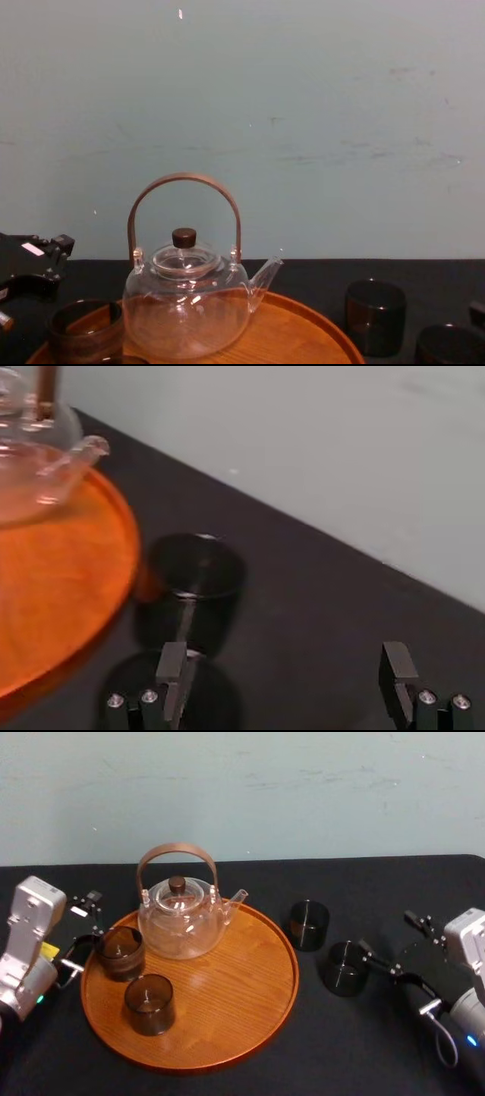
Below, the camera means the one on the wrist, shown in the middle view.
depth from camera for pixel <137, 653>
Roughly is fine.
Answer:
Maybe 31 cm.
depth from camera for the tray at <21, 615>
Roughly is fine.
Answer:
Maybe 31 cm.
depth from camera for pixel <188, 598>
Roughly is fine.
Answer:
Maybe 28 cm.
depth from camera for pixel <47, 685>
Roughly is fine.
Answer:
Maybe 27 cm.
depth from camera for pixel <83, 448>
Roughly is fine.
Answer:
Maybe 34 cm.
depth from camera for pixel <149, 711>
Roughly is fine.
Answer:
Maybe 15 cm.
